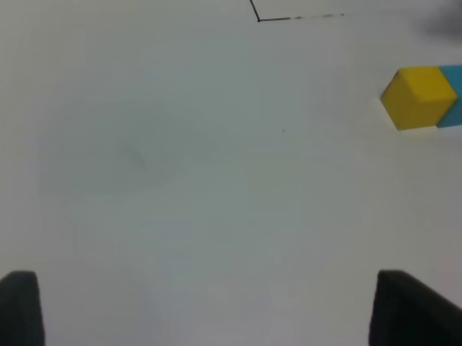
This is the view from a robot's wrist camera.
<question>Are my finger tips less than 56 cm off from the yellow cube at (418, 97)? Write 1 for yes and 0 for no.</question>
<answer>1</answer>
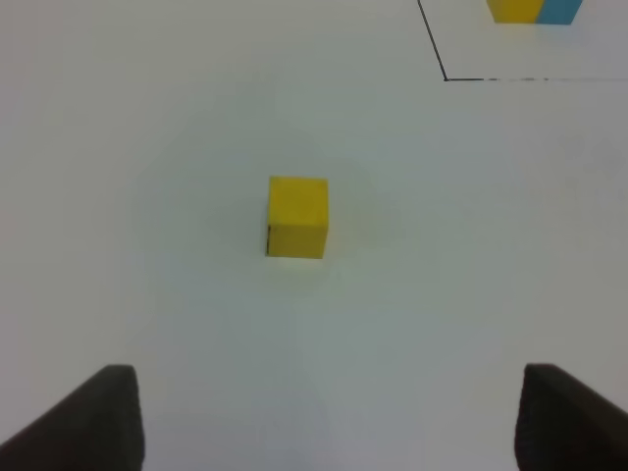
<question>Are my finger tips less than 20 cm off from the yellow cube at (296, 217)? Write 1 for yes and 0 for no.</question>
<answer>0</answer>
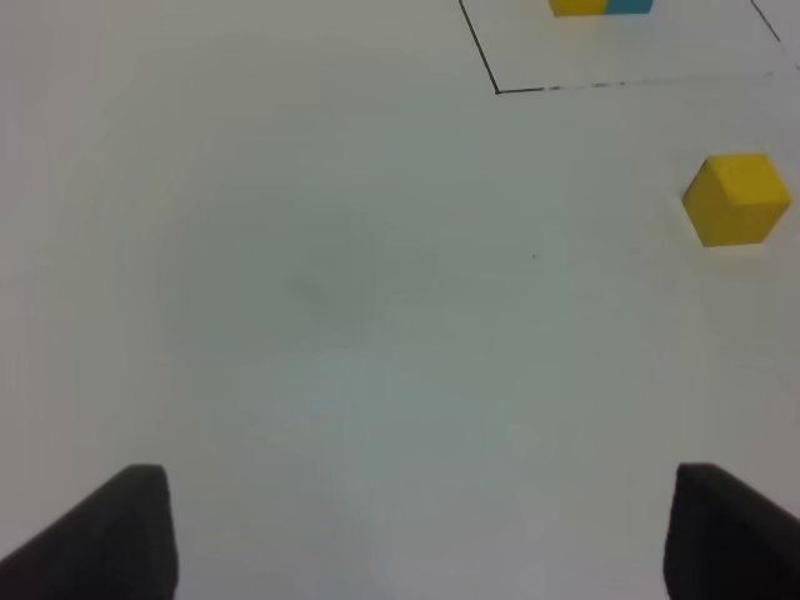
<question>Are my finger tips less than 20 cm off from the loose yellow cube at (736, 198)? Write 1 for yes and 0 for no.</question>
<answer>0</answer>
